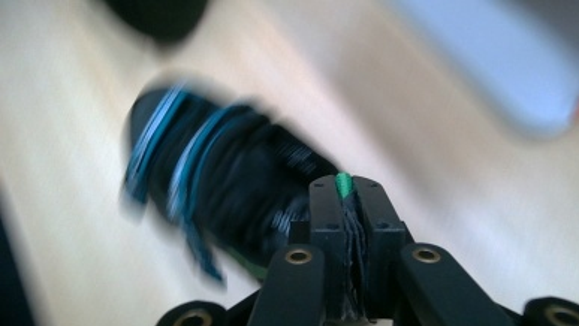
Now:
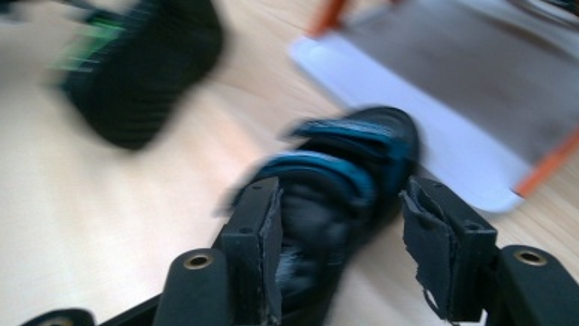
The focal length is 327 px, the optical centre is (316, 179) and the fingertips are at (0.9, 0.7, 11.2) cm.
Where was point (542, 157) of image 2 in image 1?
out of view
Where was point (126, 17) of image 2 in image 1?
out of view
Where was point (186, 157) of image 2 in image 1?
[222, 56]
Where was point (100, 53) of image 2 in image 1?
out of view
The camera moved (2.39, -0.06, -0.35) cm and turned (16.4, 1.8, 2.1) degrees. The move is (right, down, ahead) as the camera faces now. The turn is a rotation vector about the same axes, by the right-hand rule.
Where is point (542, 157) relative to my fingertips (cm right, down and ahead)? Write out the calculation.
Match in image 1: out of view, so can't triangulate
Depth ≈ 23.6 cm
Right of the camera ≈ 16.5 cm
Down from the camera ≈ -1.6 cm
From the fingertips = (right, down, depth) - fingertips = (16.5, -1.6, 23.6) - (0.9, 0.7, 11.2) = (15.6, -2.3, 12.4) cm
Is that point where the fingertips would close? no
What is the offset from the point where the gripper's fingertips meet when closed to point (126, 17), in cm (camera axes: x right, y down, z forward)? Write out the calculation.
Match in image 1: out of view, so can't triangulate
Depth ≈ 24.2 cm
Right of the camera ≈ -14.3 cm
Down from the camera ≈ -12.2 cm
From the fingertips = (right, down, depth) - fingertips = (-14.3, -12.2, 24.2) - (0.9, 0.7, 11.2) = (-15.2, -12.9, 13.0) cm
Is that point where the fingertips would close? no
